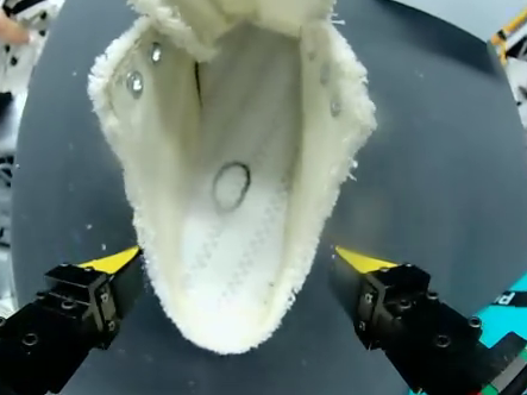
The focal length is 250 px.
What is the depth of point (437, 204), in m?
0.169
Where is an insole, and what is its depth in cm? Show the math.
Position in the image: (232, 246)
Edges: (193, 177), (289, 187)
Apparent size = √((289 - 193)² + (187 - 177)²) = 97 px
Physical size ≈ 6.0 cm
Depth = focal length × physical size / apparent size = 250 × 6.0 / 97 = 15.5 cm
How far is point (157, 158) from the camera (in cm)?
10.8
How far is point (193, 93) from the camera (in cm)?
15.3
